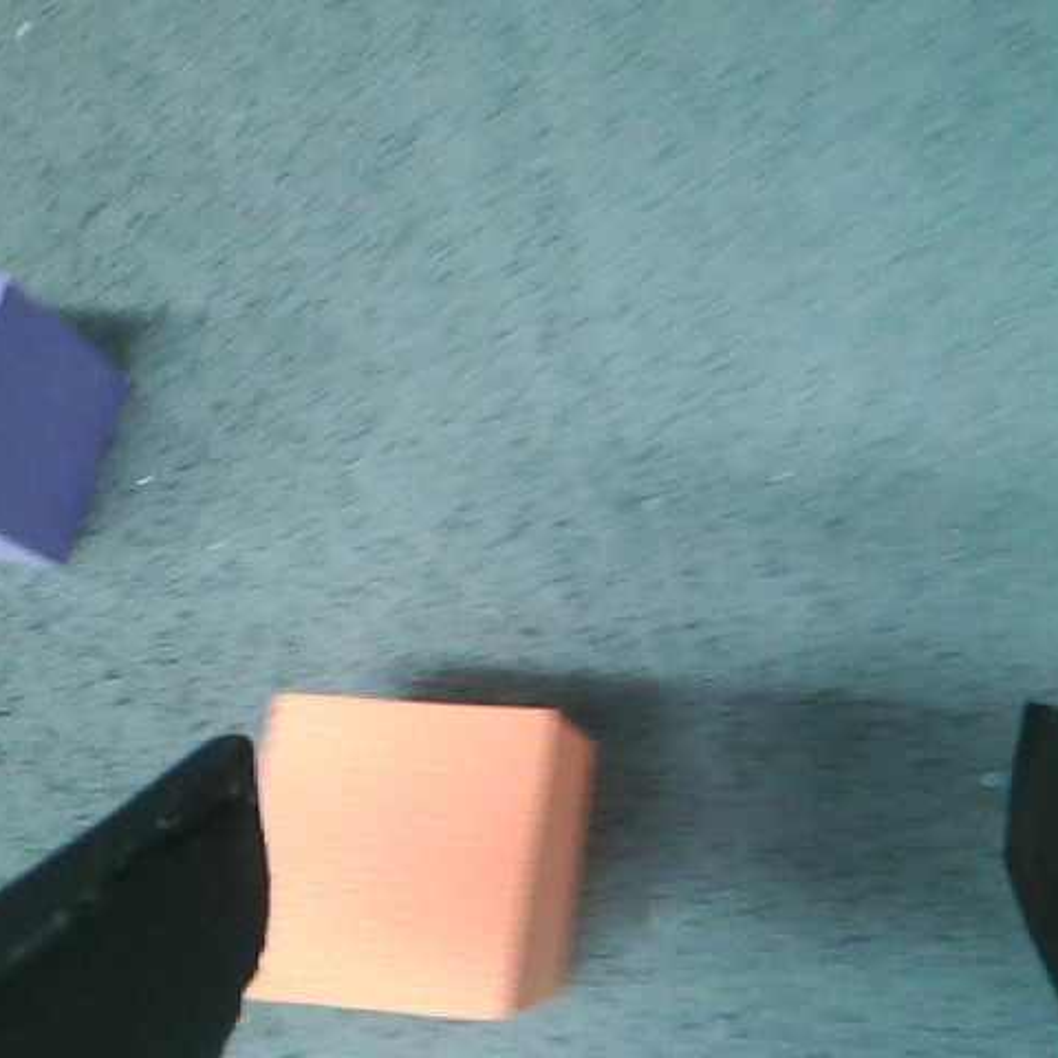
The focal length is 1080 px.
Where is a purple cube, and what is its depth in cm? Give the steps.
Pixel: (18, 397)
Endpoints: (23, 294), (23, 560)
Apparent span = 560 - 294 = 266 px
Real span ≈ 7.3 cm
Depth = focal length * real span / apparent span = 1080 * 7.3 / 266 = 29.6 cm
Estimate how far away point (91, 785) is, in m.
0.291
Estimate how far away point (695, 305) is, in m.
0.324
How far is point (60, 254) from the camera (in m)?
0.350
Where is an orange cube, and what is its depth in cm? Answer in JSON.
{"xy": [426, 825], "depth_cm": 21.9}
